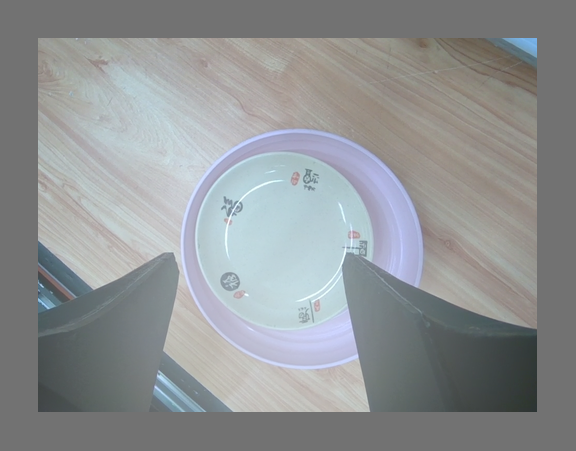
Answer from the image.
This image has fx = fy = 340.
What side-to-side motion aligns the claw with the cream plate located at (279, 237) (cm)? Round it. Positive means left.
-2

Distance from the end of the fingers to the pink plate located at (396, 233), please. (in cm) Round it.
16

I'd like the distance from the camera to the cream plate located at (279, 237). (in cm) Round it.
30

